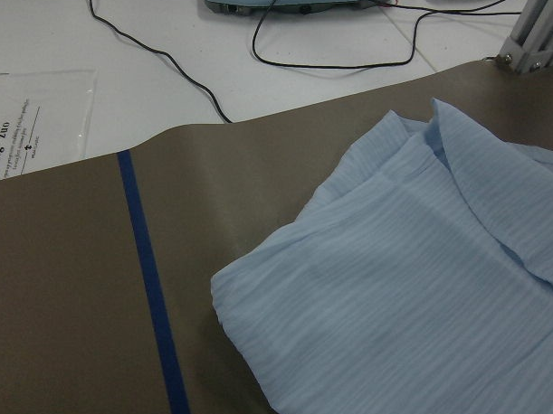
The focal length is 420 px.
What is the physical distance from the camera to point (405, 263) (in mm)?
291

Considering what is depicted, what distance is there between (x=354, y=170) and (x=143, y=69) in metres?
0.367

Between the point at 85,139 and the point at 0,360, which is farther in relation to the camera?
the point at 85,139

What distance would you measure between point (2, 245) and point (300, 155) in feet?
0.743

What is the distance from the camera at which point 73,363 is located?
0.249 m

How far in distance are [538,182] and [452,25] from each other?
16.29 inches

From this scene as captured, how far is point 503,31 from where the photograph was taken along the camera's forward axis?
62.9 centimetres

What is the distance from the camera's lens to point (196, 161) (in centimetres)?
33.6

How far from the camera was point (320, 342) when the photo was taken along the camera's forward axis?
0.846ft

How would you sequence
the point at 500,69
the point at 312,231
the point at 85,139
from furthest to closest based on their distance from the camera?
the point at 85,139, the point at 500,69, the point at 312,231

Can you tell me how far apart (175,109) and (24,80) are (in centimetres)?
20.3

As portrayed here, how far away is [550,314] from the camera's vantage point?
27.0 centimetres

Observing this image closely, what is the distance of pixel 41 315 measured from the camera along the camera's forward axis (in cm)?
26.5

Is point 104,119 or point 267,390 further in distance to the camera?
point 104,119

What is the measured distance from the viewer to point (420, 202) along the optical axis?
32.2 cm

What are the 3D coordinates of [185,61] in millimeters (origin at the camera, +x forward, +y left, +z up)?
(574, 122, 197)

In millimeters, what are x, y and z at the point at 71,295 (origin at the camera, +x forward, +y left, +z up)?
(273, 133, -57)

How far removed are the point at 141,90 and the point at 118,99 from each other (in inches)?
1.23

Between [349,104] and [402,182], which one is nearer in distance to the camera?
[402,182]

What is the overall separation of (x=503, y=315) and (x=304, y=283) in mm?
130

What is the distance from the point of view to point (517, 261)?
0.292 metres

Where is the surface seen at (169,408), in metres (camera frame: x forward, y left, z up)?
(0.236, 0.060, -0.113)

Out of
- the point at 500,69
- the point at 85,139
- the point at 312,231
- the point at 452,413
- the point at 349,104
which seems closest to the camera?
the point at 452,413
